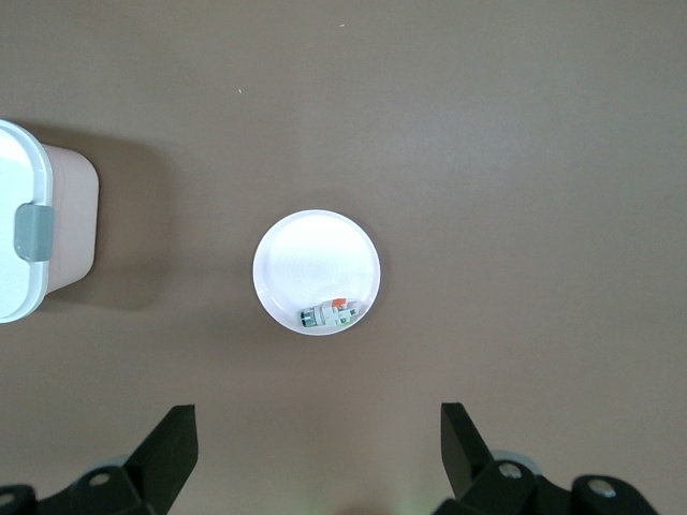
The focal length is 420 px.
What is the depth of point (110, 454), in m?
0.677
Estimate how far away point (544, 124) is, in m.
0.569
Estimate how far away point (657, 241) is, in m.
0.584
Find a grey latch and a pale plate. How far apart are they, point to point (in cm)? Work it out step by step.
Grey latch: pixel (34, 222), depth ≈ 45.9 cm
Pale plate: pixel (316, 258), depth ≈ 60.9 cm
Difference in the image plane ≈ 30.6 cm
Depth difference = 60.9 - 45.9 = 15.0 cm
Distance = sqrt(difference in the image plane^2 + depth difference^2) = sqrt(30.6^2 + 15.0^2) = 34.1 cm
